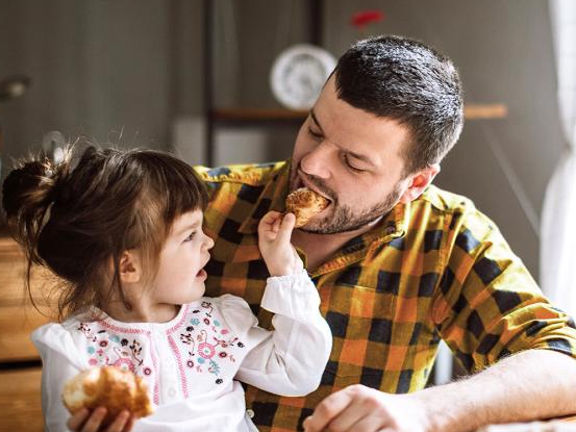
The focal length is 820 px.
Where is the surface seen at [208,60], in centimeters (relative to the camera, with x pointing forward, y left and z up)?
(331, 32, 63)

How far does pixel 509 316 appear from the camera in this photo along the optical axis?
1.45m

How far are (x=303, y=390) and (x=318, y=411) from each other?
12.5 inches

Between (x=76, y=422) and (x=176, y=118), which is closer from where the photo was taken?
(x=76, y=422)

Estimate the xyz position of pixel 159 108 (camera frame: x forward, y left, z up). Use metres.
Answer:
(3.45, 0.54, 0.45)

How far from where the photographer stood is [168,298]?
1366mm

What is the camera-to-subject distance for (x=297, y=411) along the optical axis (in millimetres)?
1552

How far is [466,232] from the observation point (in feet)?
5.18

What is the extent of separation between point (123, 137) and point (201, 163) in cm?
35

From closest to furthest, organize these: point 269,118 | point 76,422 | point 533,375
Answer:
point 76,422
point 533,375
point 269,118

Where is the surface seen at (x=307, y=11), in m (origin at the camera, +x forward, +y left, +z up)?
(3.48, -0.08, 0.87)

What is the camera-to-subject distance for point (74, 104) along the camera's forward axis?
129 inches

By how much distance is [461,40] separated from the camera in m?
2.85

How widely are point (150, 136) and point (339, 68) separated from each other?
1980 millimetres

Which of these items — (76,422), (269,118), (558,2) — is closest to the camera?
(76,422)

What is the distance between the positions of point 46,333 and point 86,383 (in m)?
0.22

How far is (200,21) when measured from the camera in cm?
347

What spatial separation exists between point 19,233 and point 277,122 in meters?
1.87

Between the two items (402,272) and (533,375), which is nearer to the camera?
(533,375)

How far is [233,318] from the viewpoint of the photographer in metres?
1.45

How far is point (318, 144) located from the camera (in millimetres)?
1528

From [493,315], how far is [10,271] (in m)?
1.55

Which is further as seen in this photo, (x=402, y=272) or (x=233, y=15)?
(x=233, y=15)
